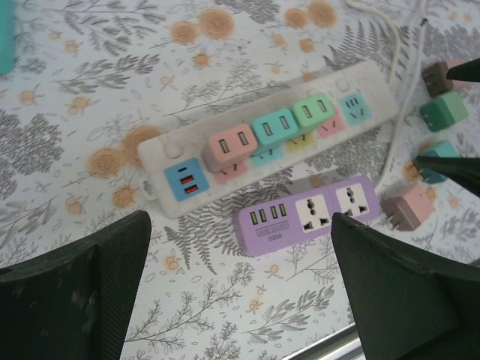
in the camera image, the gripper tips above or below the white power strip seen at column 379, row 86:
below
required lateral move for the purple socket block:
right
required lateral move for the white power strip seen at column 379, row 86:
right
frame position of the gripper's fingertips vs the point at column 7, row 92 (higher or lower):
lower
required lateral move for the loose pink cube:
right
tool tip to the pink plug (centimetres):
10.9
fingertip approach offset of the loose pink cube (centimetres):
11.2
